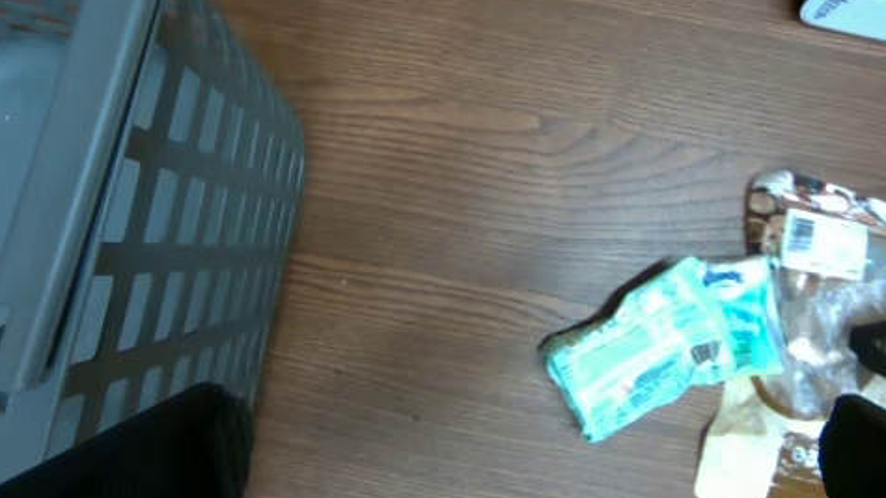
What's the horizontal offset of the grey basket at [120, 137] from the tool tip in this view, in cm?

10.6 to the left

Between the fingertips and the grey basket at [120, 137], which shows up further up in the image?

the grey basket at [120, 137]

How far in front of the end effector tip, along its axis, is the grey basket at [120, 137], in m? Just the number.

0.077

